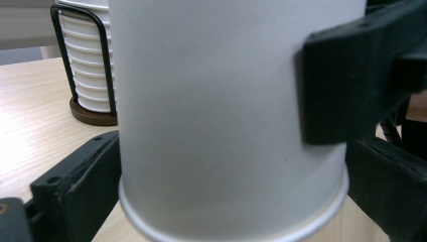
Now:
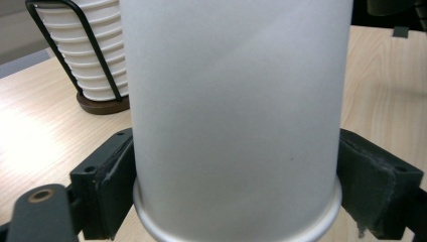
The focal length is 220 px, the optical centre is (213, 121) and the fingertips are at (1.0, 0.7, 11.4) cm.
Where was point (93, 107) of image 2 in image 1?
[84, 115]
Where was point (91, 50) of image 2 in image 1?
[100, 63]
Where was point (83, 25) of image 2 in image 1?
[100, 39]
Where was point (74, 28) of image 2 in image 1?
[90, 40]
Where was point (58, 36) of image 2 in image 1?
[72, 43]
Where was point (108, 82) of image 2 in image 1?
[107, 95]
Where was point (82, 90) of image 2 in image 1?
[77, 96]
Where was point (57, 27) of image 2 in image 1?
[74, 35]
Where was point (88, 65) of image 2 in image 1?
[92, 75]
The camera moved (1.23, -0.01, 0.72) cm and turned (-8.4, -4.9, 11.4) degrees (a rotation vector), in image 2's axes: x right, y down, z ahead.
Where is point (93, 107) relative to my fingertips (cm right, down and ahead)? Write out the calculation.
Same point in image 1: (84, 115)
Lens distortion: small
Without the rotation = (84, 115) rotated by (8.4, 4.9, -11.4) degrees = (106, 107)
Shift in x = 106 − 93 = 13 px
Pixels from centre = 106 − 213 = -107 px
Depth = (focal length × move right − pixels from centre × move ahead) ÷ shift = (220 × 1.23 − (-107) × 0.72) ÷ 13 = (270.6 − (-77.04)) ÷ 13 = 347.64 ÷ 13 = 26.7 cm
Right of the camera ≈ -14.7 cm
Down from the camera ≈ -1.7 cm
Offset = (right, down, depth) − fingertips = (-14.7, -1.7, 26.7) − (1.0, 0.7, 11.4) = (-15.7, -2.4, 15.3) cm
Between the fingers? no
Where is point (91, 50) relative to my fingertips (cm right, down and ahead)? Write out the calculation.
Same point in image 1: (100, 63)
Lens distortion: small
Without the rotation = (100, 63) rotated by (8.4, 4.9, -11.4) degrees = (106, 53)
Shift in x = 106 − 91 = 15 px
Pixels from centre = 106 − 213 = -107 px
Depth = (focal length × move right − pixels from centre × move ahead) ÷ shift = (220 × 1.23 − (-107) × 0.72) ÷ 15 = (270.6 − (-77.04)) ÷ 15 = 347.64 ÷ 15 = 23.2 cm
Right of the camera ≈ -13.1 cm
Down from the camera ≈ -7.5 cm
Offset = (right, down, depth) − fingertips = (-13.1, -7.5, 23.2) − (1.0, 0.7, 11.4) = (-14.1, -8.2, 11.8) cm
Between the fingers? no
